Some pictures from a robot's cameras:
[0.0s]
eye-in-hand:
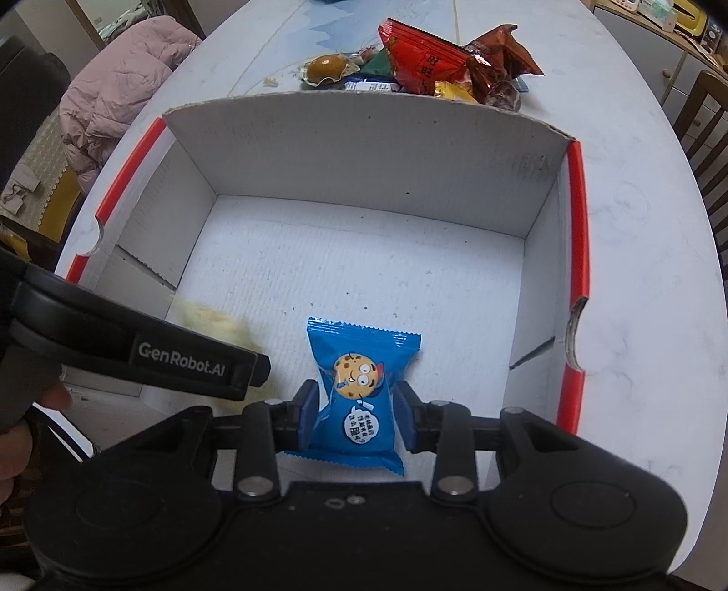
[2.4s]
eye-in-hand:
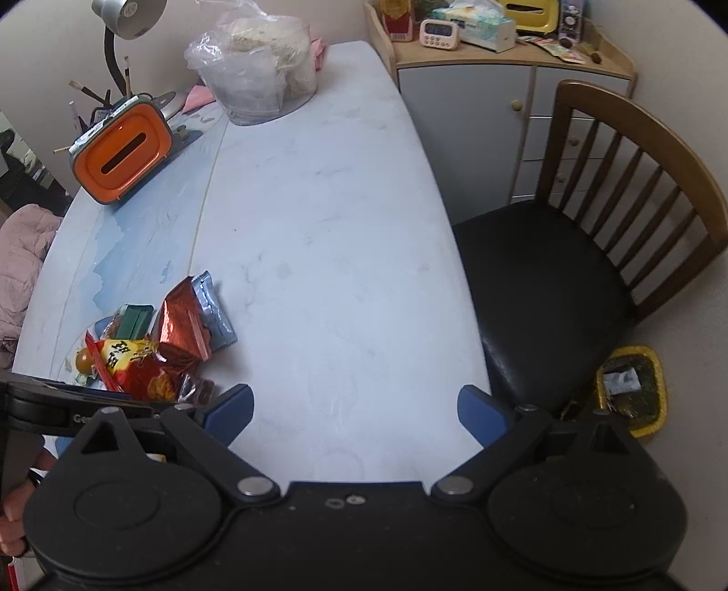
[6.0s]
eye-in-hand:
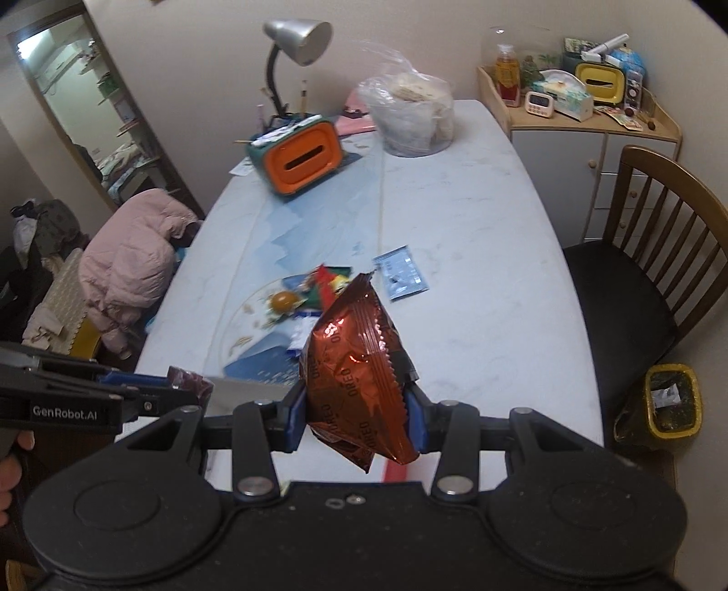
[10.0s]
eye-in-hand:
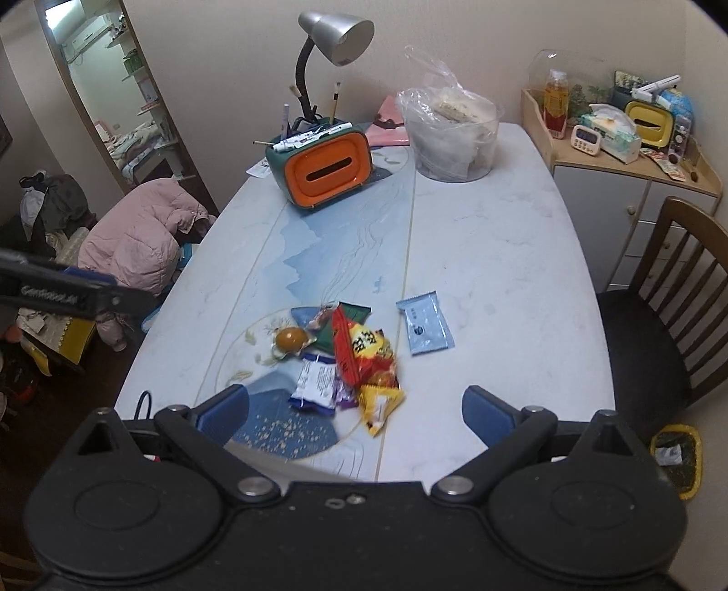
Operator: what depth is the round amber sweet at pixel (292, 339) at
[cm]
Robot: 47.4
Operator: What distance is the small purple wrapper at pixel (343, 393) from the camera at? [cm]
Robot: 42.3
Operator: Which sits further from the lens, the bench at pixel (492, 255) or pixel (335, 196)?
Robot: pixel (335, 196)
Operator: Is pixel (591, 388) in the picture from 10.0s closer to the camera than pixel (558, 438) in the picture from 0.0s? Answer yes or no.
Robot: no
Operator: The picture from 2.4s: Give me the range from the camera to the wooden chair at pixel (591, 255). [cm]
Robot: 63.7
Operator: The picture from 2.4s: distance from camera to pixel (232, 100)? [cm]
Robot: 47.8
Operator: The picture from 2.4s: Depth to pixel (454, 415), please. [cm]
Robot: 26.2
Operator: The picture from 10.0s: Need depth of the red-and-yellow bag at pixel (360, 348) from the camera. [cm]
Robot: 39.3
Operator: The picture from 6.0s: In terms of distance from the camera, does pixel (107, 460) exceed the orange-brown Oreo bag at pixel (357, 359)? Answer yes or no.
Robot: no
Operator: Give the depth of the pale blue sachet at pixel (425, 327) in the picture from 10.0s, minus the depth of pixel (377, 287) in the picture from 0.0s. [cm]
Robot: 21.8
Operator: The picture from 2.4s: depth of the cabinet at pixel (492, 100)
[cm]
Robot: 57.3
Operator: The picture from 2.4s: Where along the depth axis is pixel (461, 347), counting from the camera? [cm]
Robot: 28.7
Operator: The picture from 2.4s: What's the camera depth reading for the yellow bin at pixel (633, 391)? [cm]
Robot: 67.7
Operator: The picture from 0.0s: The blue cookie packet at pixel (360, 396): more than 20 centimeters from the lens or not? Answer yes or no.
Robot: no
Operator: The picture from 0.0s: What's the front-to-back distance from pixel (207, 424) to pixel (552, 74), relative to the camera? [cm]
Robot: 21.4
